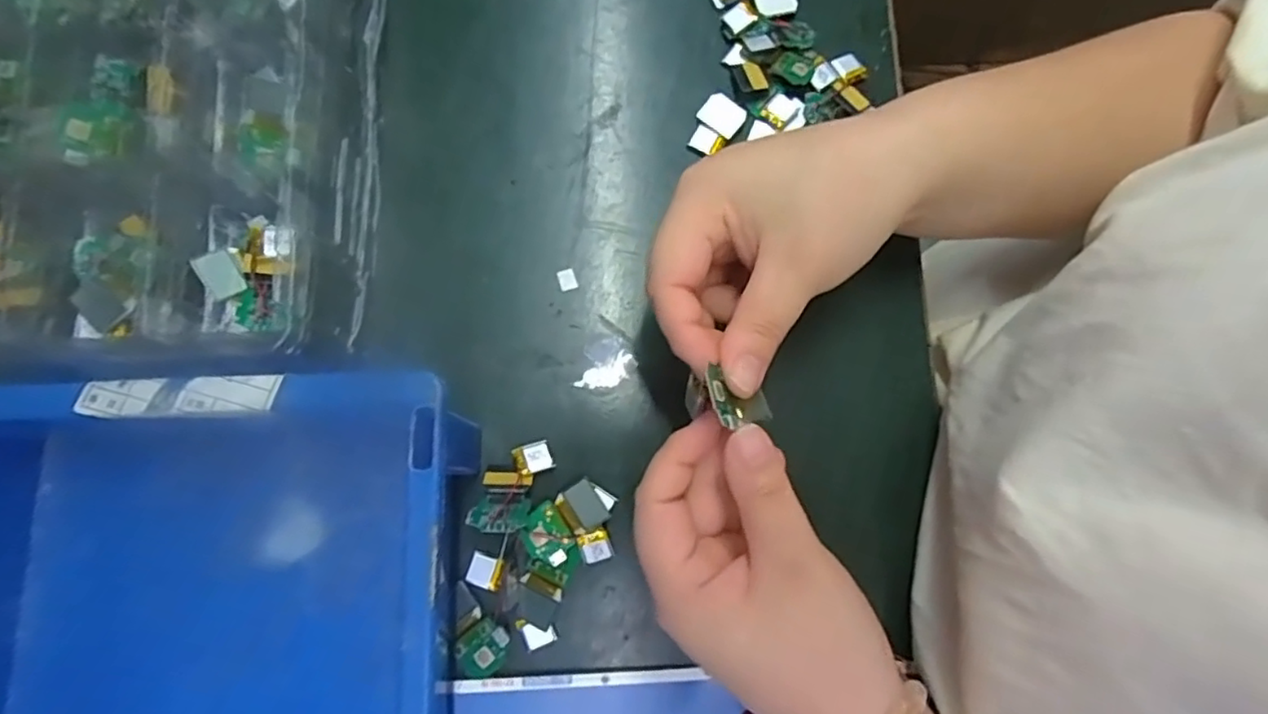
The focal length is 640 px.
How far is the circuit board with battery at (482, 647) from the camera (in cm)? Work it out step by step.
Opposite edges: (483, 617), (483, 678)
Physical size ~ 2.6 cm
Size in the image = 678 - 617 = 61 px
Distance from the camera = focal length * physical size / size in the image = 640 * 2.6 / 61 = 27.3 cm
